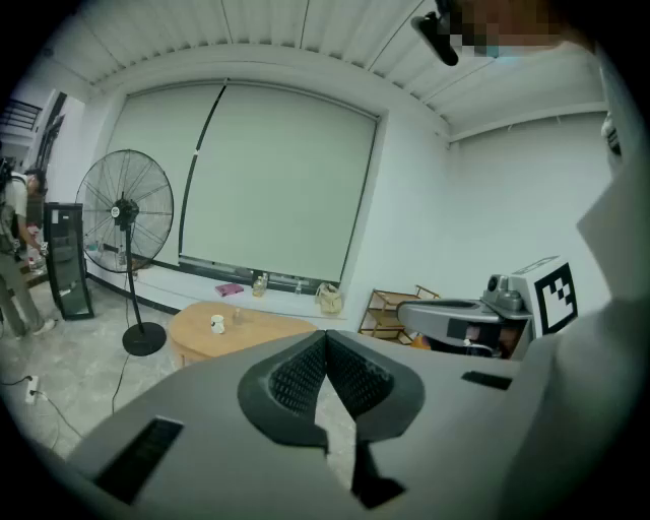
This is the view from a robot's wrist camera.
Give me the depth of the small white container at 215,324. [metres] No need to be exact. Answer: 0.6 meters
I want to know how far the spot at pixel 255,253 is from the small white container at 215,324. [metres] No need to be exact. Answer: 0.8 meters
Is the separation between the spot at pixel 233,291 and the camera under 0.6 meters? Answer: no
